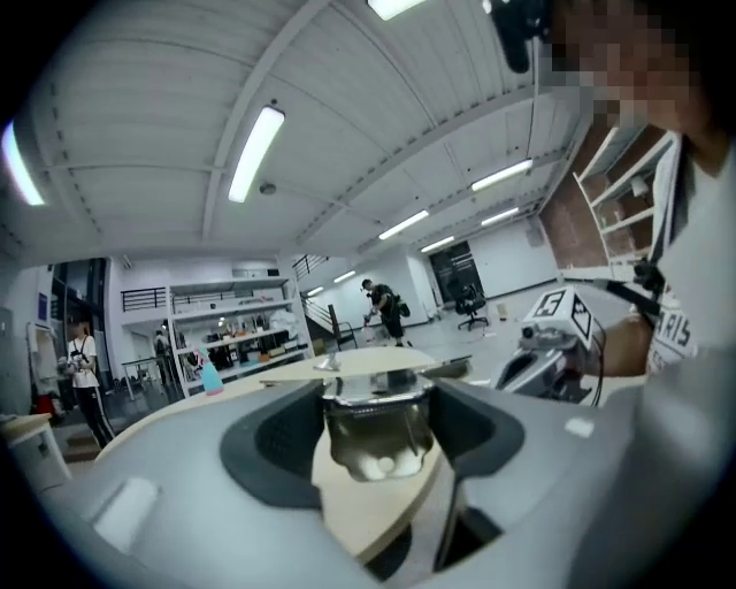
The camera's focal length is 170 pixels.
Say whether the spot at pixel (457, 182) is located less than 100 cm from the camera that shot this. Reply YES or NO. NO.
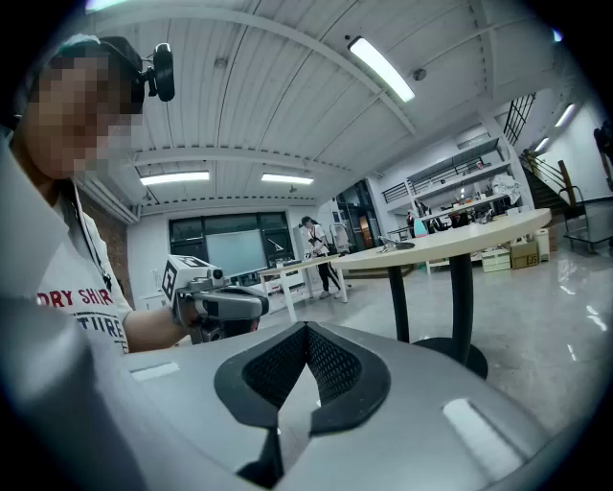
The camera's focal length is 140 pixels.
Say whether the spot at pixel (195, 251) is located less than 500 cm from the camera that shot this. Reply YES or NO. YES.
